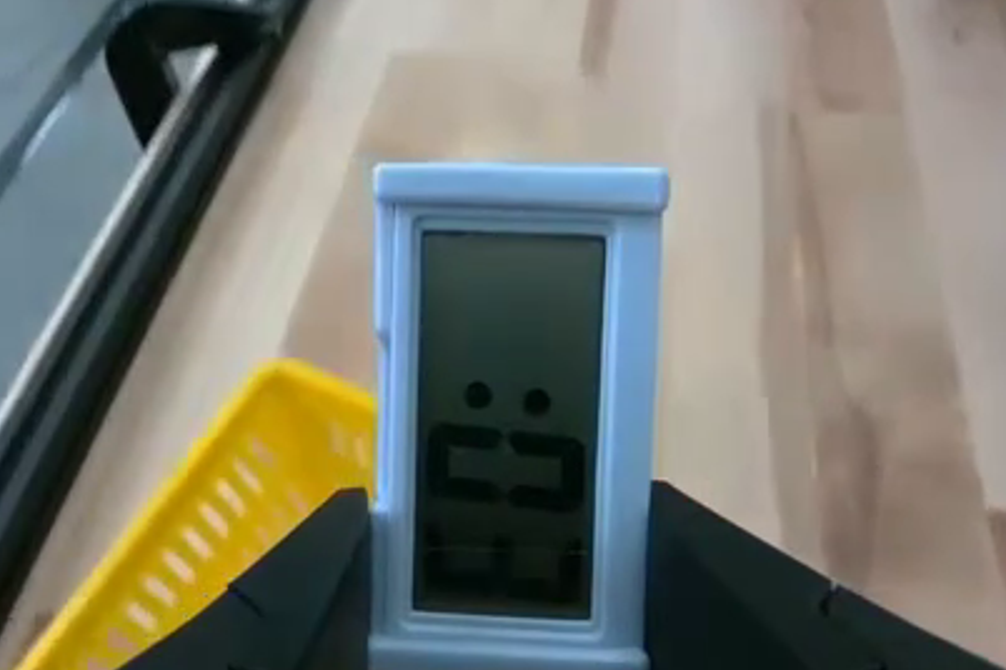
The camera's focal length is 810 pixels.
1. depth relative to the camera, the grey display vs the yellow tray at pixel [281, 453]: farther or closer?
closer
2. Which side of the image would the yellow tray at pixel [281, 453] move toward on its way to the grey display, the left or the right?
right
3. Is the grey display narrow enough to fit between gripper fingers that open to 4 centimetres? Return a boolean.
True
4. With respect to the picture, does the yellow tray at pixel [281, 453] head down or up to reach the grey display?
up
